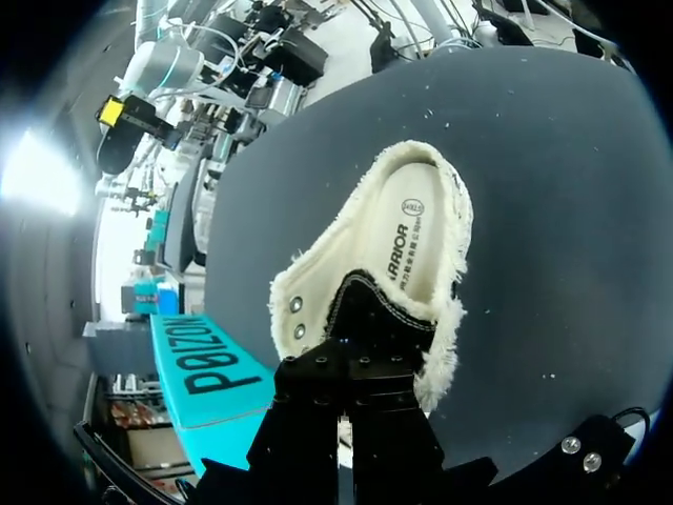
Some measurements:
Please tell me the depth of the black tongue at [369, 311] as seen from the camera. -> 11.7 centimetres.
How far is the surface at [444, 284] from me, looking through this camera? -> 10.4 centimetres.
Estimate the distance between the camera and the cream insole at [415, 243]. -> 12.4 centimetres.
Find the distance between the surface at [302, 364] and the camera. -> 8.4 centimetres.
